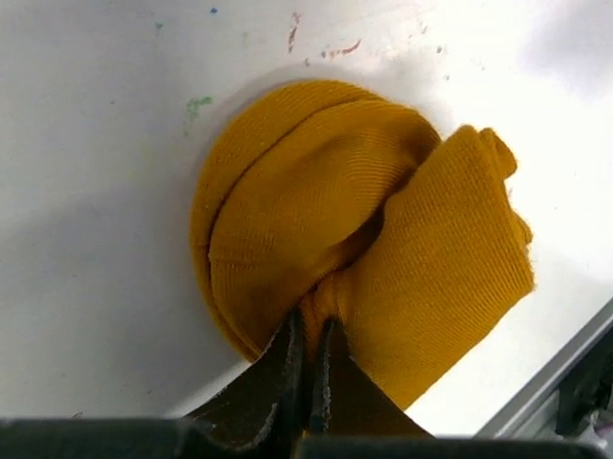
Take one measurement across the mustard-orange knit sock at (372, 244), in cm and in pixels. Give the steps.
Real size ~ 8.9 cm
Edges: (196, 189), (526, 293)
Apparent size = sqrt((526 - 196)**2 + (293 - 189)**2) = 346 px
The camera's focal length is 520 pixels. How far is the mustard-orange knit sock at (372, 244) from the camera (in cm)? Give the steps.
Depth = focal length * real size / apparent size = 520 * 8.9 / 346 = 13.4 cm
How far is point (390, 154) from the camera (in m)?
0.140
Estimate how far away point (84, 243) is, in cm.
11.3
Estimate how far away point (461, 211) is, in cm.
13.0
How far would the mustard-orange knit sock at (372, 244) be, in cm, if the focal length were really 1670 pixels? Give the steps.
Depth = focal length * real size / apparent size = 1670 * 8.9 / 346 = 43.0 cm
